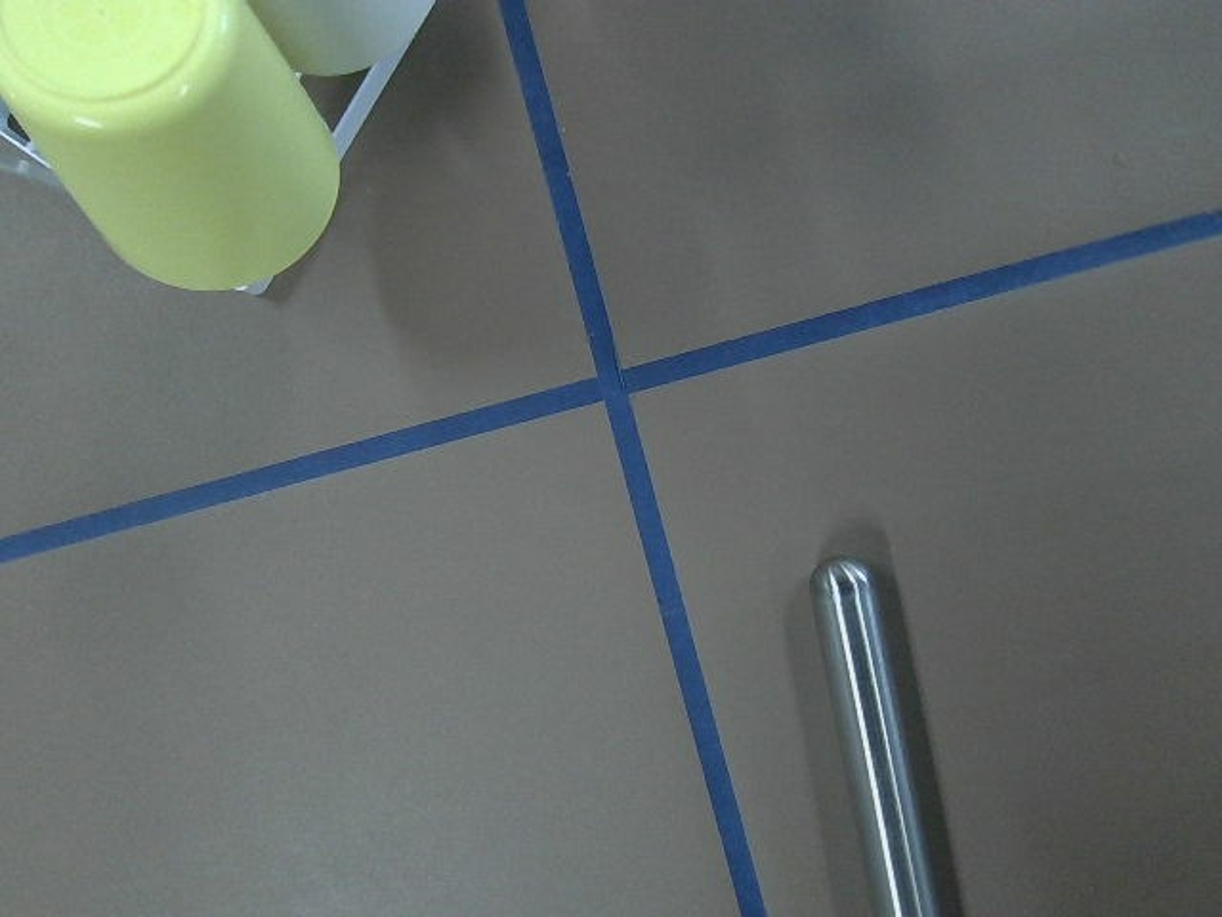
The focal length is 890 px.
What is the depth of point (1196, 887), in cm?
34.2
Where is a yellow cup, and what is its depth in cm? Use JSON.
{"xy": [172, 119], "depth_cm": 20.2}
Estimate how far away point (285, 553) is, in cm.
36.0
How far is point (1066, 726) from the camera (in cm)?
34.3
